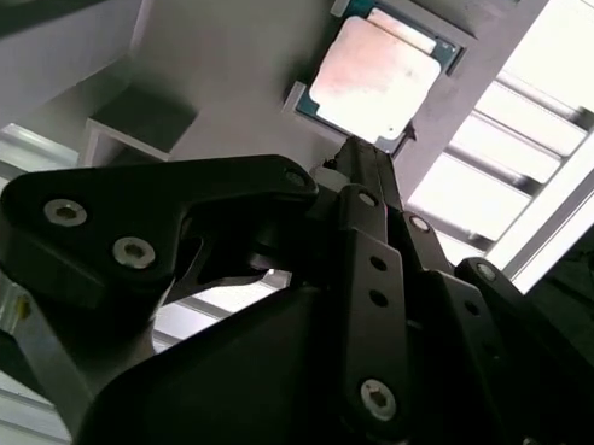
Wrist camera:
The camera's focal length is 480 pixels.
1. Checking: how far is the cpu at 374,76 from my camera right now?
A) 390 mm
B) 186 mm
B
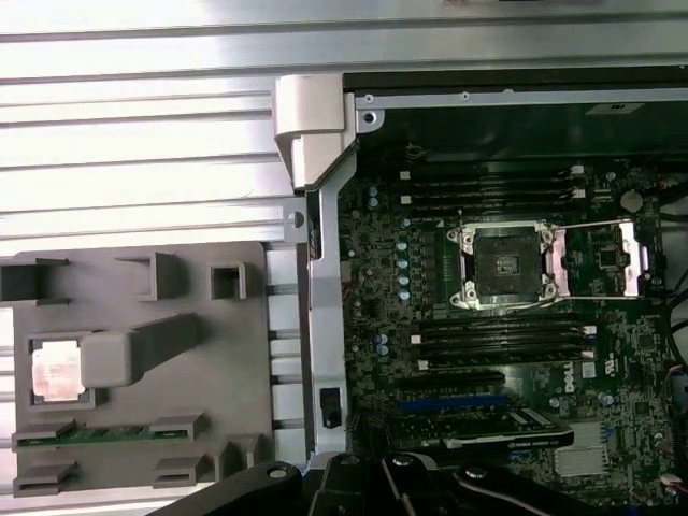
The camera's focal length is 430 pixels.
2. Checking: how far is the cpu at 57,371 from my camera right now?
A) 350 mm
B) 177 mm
A
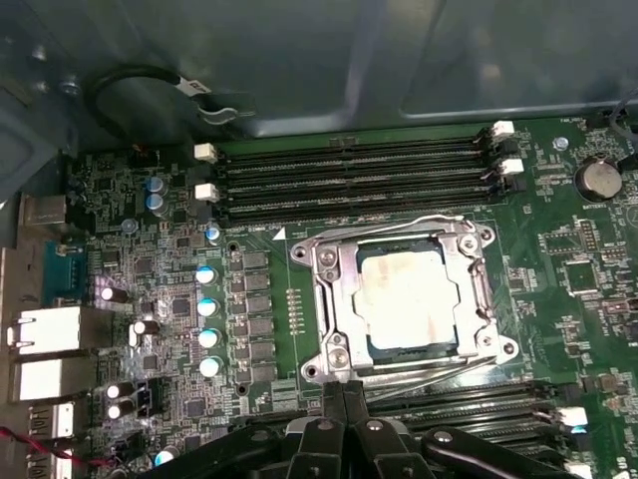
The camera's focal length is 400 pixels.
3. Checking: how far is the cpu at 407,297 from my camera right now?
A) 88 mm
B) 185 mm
B
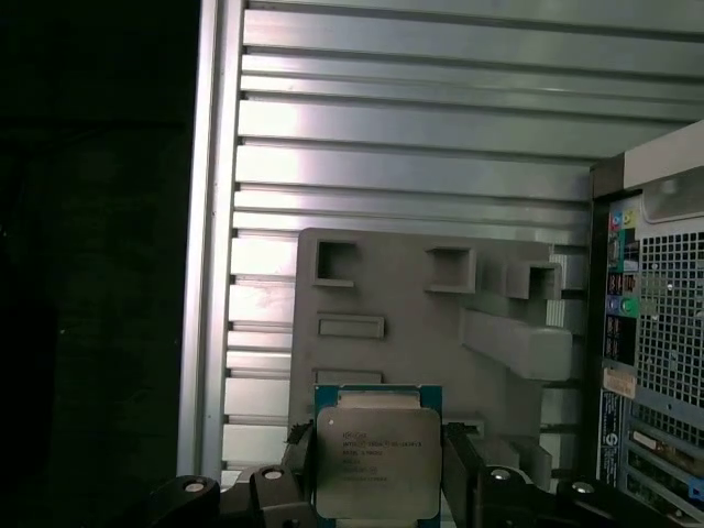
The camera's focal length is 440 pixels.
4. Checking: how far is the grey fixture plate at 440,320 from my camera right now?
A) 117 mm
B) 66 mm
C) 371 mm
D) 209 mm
C
